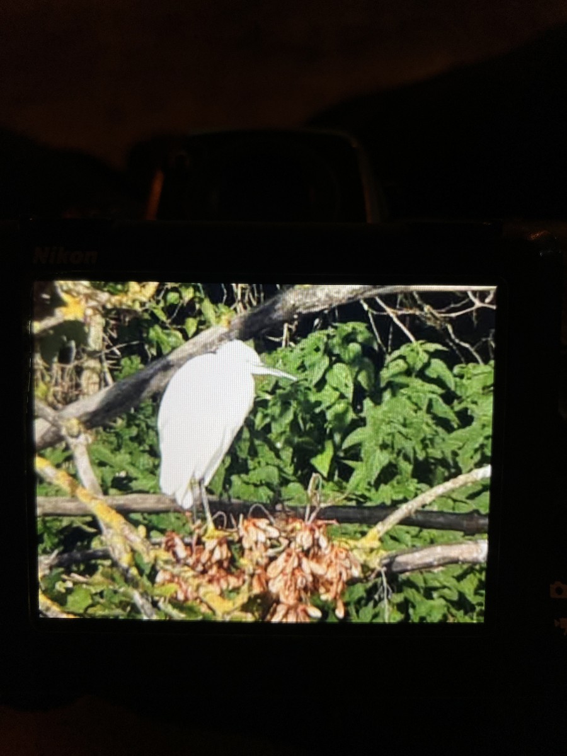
what depth is the photo on screen at 264,450 at 14.7 cm.
Please compute the straight-line distance between the nikon logo text at 63,256 and the photo on screen at 264,450. 4.0 cm.
Camera distance of the nikon logo text at 63,256? 14.6 cm.
Please determine how far apart the spot at pixel 516,406 and the spot at pixel 443,603 are. 3.0 cm.
Give me the depth of the spot at pixel 516,406. 14.6 cm.
